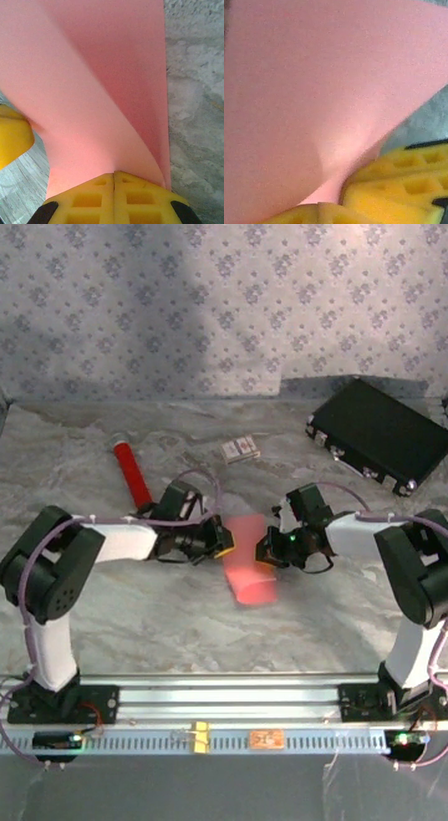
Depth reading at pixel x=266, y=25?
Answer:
It's roughly 8.8 cm from the lens.
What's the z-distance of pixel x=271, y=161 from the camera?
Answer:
I'd say 10.3 cm.
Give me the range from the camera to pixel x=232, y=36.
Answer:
Maybe 8.1 cm.
